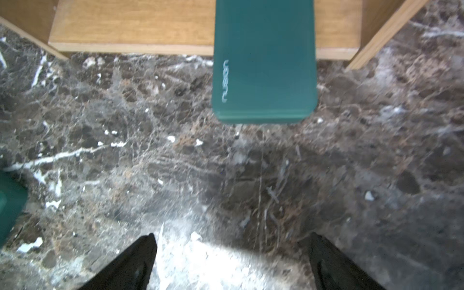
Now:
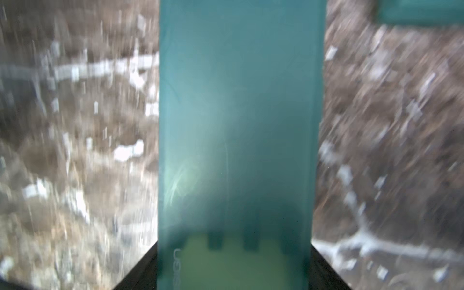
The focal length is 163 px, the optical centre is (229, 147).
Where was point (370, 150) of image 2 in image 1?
[235, 236]
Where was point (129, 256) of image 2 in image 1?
out of view
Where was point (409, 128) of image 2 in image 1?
[268, 212]
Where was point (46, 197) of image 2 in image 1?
out of view
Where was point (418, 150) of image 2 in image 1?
[278, 235]
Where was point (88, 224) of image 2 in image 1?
out of view
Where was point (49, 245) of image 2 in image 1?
out of view
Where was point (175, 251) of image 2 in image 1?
moved
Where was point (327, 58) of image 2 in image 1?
[195, 147]
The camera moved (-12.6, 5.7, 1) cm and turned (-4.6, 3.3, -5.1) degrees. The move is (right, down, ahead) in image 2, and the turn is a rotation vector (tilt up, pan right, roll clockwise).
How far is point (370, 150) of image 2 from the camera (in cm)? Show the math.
In image 1: (235, 236)
Lens distortion: small, but non-square pixels can throw off triangulation
Depth: about 13.4 cm
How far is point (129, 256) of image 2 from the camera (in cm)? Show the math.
In image 1: out of view, so can't triangulate
Depth: about 14.8 cm
